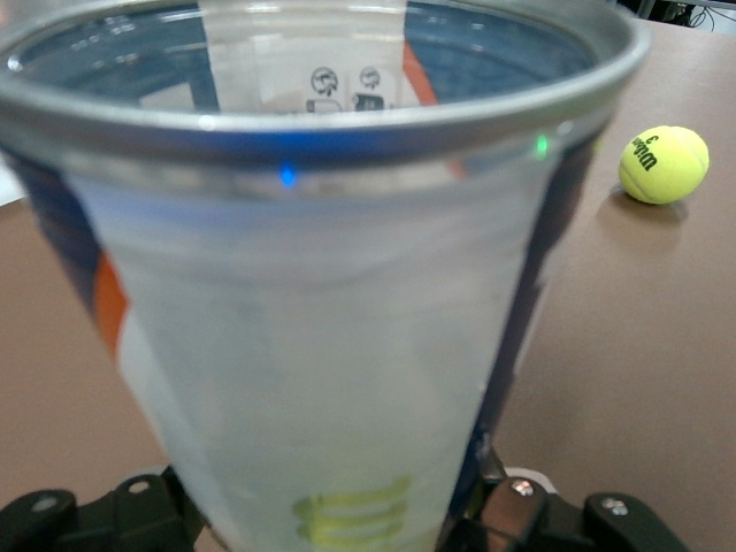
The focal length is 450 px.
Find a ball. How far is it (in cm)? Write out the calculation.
Pixel: (665, 161)
Edge pixels: (664, 125), (664, 202)
Apparent size = 202 - 125 = 77 px
Physical size ≈ 6.6 cm
Distance from the camera = focal length · physical size / apparent size = 450 · 6.6 / 77 = 38.6 cm
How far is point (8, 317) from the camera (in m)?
0.29
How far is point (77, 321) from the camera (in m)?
0.29
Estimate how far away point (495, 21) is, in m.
0.23
